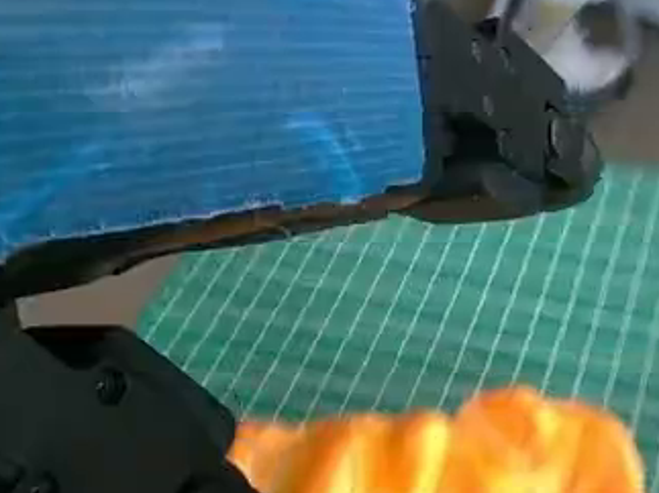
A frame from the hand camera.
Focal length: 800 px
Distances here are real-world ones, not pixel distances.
[request] What distance is there between the spot at (568, 430) and the spot at (590, 335)?
[reply] approx. 3 inches
[request] What distance is there between the spot at (584, 35) and the spot at (192, 292)?
[reply] approx. 47 inches
[request] What distance is there between the spot at (239, 335) and the spot at (178, 310)?
[reply] approx. 1 inch
[request] Which is the far one, the spot at (590, 335) or the spot at (258, 457)?
[reply] the spot at (590, 335)
[request] The spot at (584, 35) vs the spot at (192, 292), which is nearer the lens?
[reply] the spot at (192, 292)
[request] Who's farther from the camera here, the spot at (239, 335) or the spot at (568, 430)?
[reply] the spot at (239, 335)
